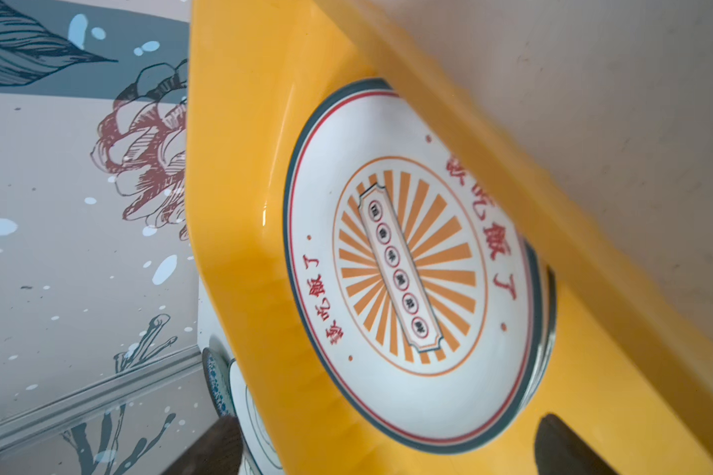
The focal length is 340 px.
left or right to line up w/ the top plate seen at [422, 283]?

right

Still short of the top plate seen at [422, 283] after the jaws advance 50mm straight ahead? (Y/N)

Y

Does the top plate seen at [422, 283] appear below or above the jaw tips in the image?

above

